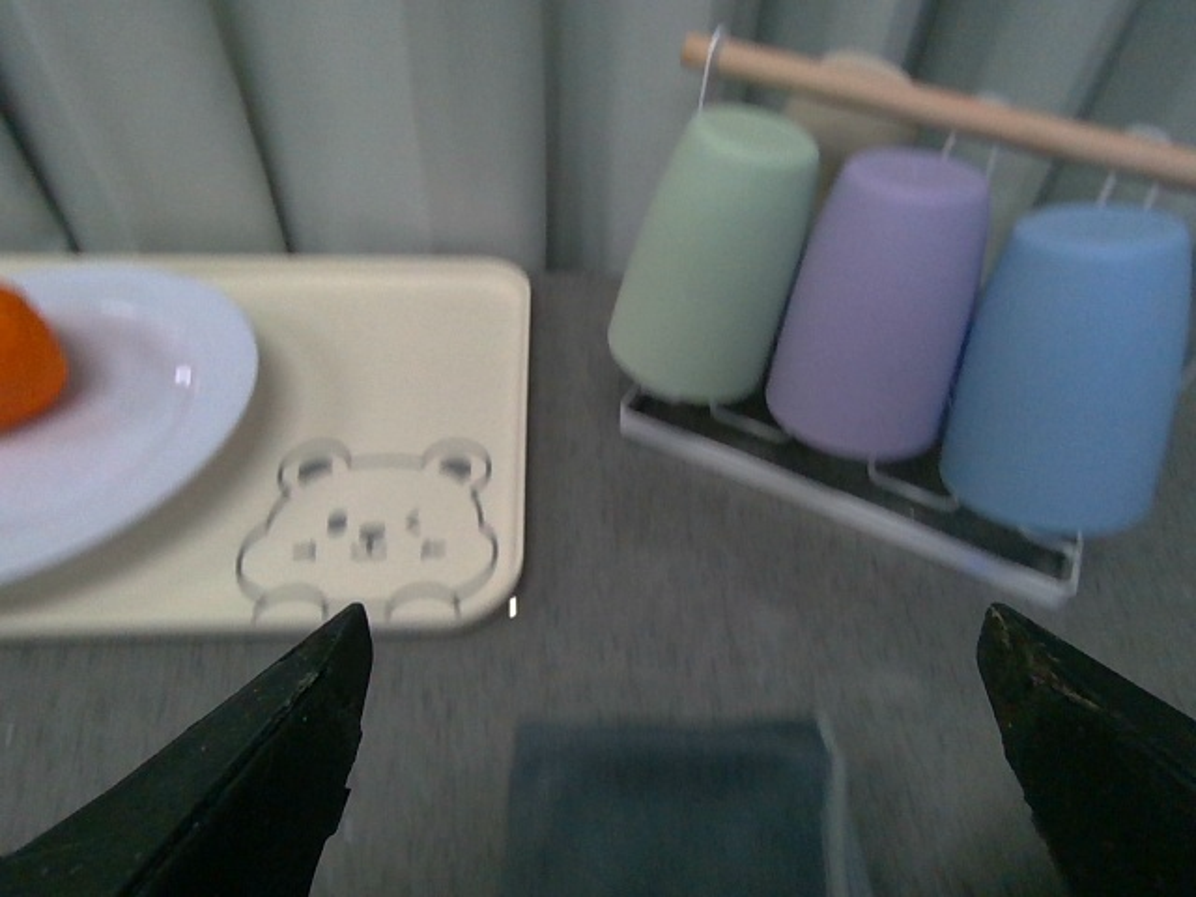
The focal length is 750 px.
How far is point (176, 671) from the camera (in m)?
0.301
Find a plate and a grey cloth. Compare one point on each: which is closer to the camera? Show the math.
Plate: pixel (131, 413), depth ~ 39.6 cm
Grey cloth: pixel (673, 813), depth ~ 25.5 cm
Depths: 25.5 < 39.6
Closer to the camera: grey cloth
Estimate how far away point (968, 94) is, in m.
0.461
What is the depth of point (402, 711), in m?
0.292
